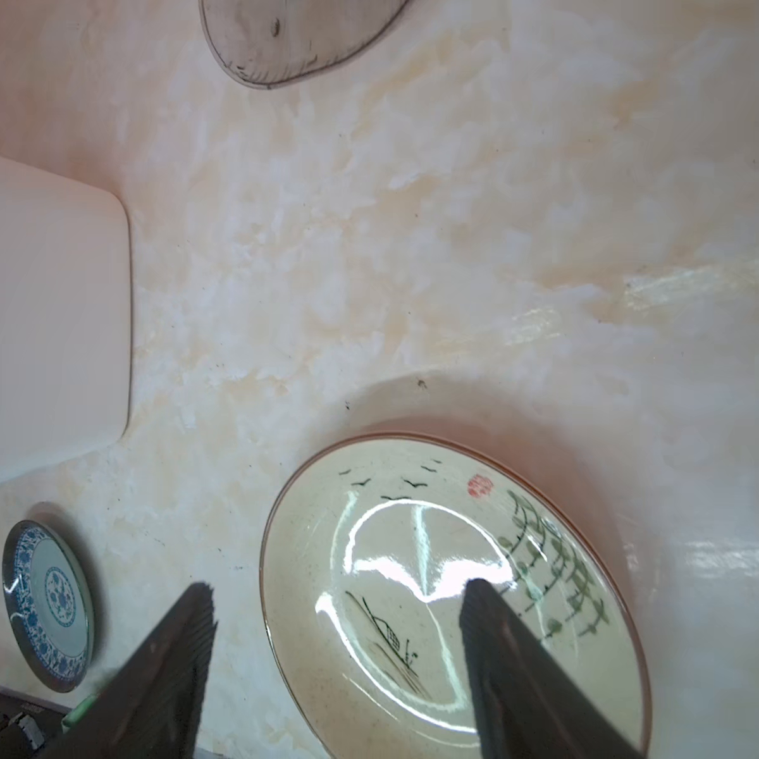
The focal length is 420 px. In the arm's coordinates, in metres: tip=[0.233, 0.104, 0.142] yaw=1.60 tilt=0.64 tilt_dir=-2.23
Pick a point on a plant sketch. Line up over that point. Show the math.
Plant sketch: at (545, 555)
Where the gripper would land: (458, 473)
Gap right in the image ≈ 0.036 m
Gap up in the image ≈ -0.027 m
Image right, in the arm's axes = (cos(yaw), sin(yaw)) = (cos(1.60), sin(1.60)) = (-0.029, 1.000)
Image up, in the arm's axes = (-sin(yaw), cos(yaw)) = (-1.000, -0.029)
Move = gap right · image right + gap up · image up = 0.036 · (-0.029, 1.000) + (-0.027) · (-1.000, -0.029) = (0.026, 0.037) m
New position = tip + move = (0.233, 0.104) + (0.026, 0.037) = (0.259, 0.141) m
Distance to move = √(0.026² + 0.037²) = 0.045 m
Lined up already (within 0.02 m)? 0.045 ≥ 0.02, so no
